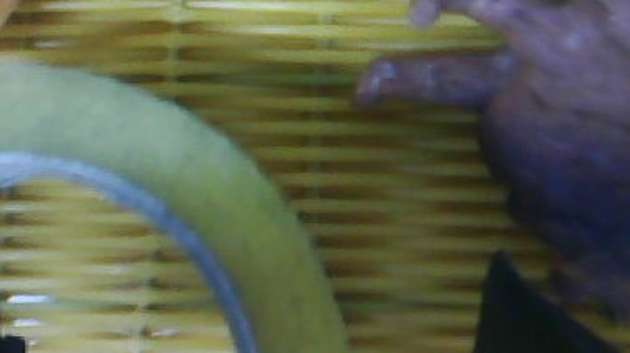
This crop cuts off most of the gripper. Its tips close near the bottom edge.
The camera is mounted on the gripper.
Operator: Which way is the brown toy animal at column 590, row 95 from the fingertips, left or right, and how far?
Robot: 6.2 cm right
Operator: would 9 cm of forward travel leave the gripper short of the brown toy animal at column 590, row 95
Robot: nope
